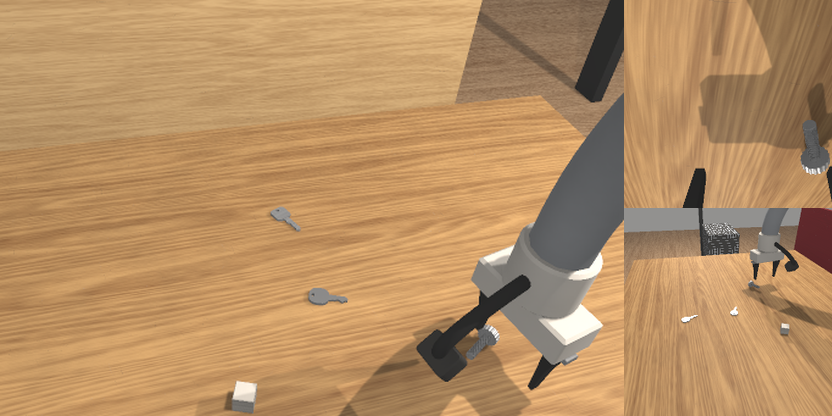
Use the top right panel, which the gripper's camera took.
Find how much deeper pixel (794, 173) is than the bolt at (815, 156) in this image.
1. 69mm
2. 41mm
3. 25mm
2
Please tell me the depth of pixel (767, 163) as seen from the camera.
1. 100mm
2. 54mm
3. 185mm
3
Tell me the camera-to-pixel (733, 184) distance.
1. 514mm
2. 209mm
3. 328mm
2
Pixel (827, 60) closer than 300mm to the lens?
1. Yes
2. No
1
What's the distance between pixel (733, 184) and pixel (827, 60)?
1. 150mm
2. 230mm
1
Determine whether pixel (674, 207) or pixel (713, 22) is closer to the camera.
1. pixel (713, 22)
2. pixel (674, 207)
1
